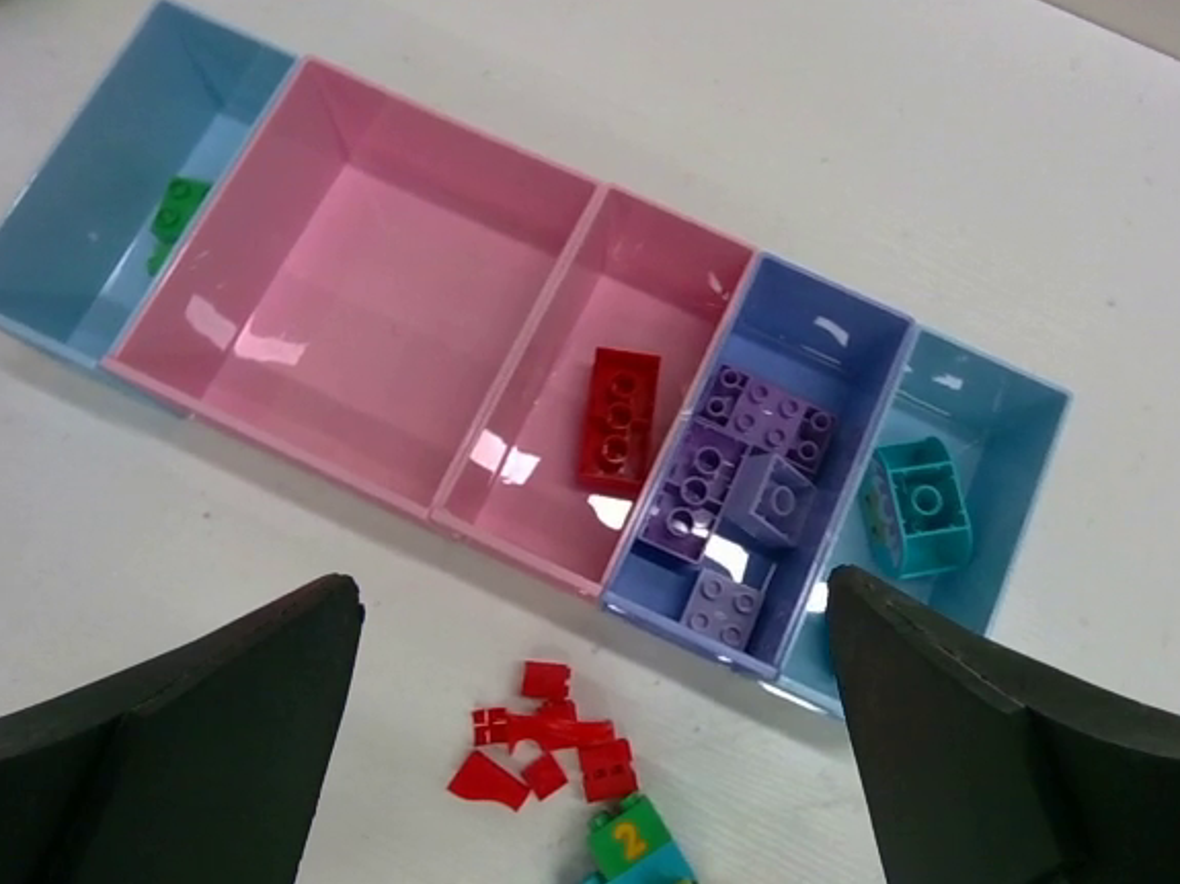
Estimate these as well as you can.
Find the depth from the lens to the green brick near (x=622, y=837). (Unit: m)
roughly 0.336 m
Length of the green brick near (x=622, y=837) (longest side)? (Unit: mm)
roughly 31 mm
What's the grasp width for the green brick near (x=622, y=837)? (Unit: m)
roughly 0.021 m
